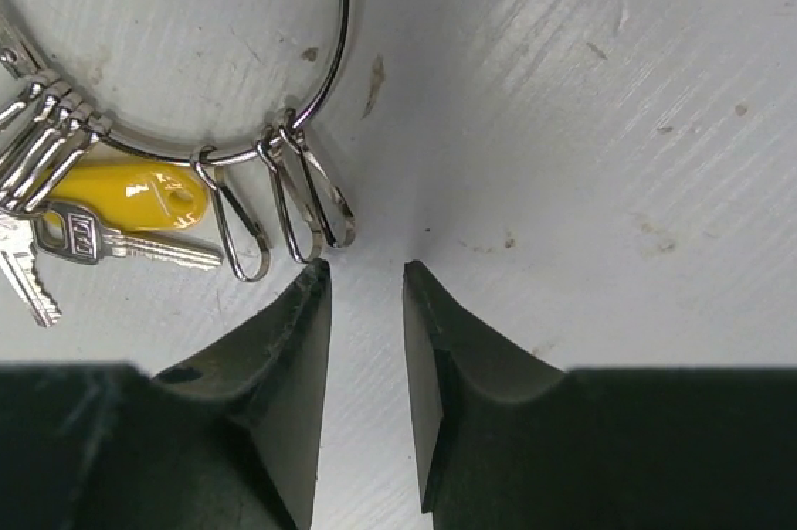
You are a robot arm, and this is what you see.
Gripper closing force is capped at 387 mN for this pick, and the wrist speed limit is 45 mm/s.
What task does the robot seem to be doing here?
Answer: Reaching to grasp a key ring
distance camera the object located at (129,201)
Roughly is fine. Tell me briefly.
Answer: That's 6 in.
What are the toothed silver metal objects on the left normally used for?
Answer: Opening locks
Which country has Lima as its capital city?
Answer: Lima is the capital of Peru.
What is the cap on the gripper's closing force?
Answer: The closing force is capped at 387 mN.
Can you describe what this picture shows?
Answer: A dark two-jawed gripper is open over a scuffed pale grey surface, next to a large metal ring holding wire clips, silver keys and a yellow tag-like piece.
